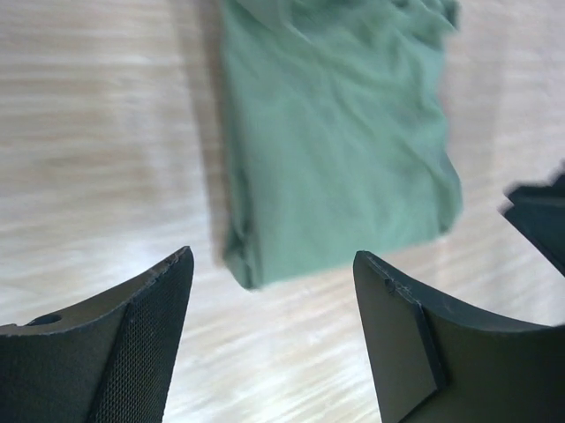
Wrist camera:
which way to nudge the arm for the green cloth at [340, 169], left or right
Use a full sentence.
Relative to the end effector, the green cloth at [340, 169] falls on the right.
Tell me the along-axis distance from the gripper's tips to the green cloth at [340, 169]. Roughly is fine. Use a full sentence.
In the gripper's forward direction, the gap from the tips to the green cloth at [340, 169] measures 0.09 m.
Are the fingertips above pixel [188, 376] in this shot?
Yes.
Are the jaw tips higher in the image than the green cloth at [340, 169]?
No.
